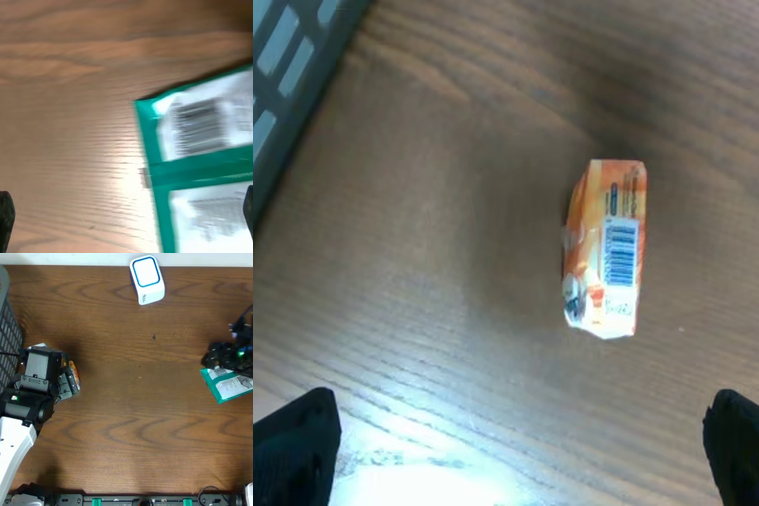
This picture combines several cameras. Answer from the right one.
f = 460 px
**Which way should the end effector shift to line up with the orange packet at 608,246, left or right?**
Right

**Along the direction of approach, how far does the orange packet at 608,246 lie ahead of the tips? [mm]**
104mm

